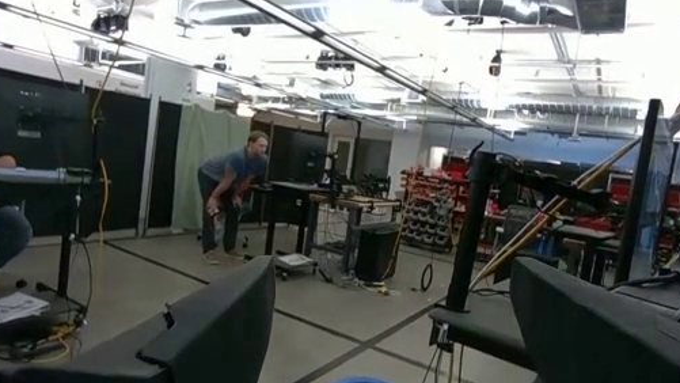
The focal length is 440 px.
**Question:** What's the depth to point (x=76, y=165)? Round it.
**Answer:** 286 cm

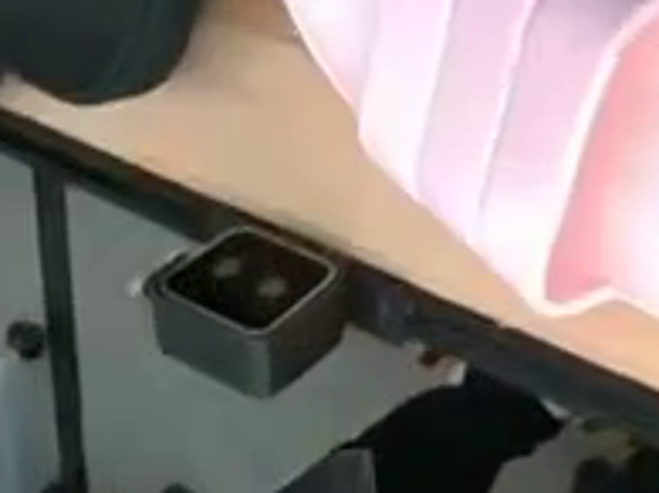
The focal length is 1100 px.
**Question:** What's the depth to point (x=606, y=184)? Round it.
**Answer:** 26 cm

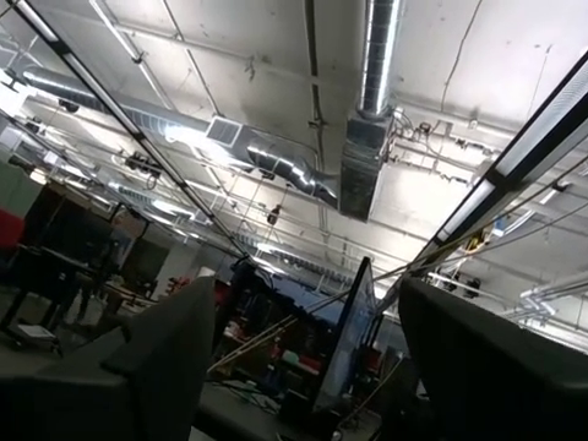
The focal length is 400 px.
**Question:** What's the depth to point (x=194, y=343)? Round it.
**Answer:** 8 cm

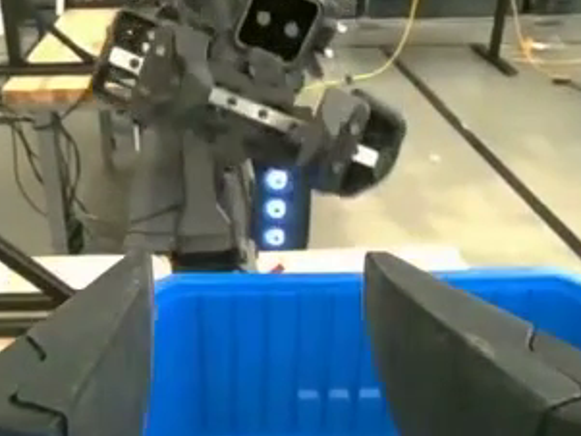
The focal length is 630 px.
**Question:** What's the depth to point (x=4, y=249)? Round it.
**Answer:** 76 cm

